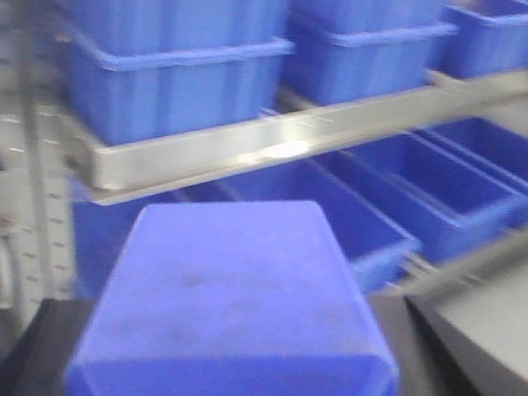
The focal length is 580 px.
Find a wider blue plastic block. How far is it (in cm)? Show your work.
Pixel: (234, 359)
Edges: (80, 341), (384, 341)
Size in pixels = 384 - 80 = 304 px
Physical size ≈ 4.1 cm
Depth = focal length × physical size / size in pixels = 580 × 4.1 / 304 = 7.8 cm
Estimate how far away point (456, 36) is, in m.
1.389
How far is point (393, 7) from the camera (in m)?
1.067
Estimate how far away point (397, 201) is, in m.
2.127
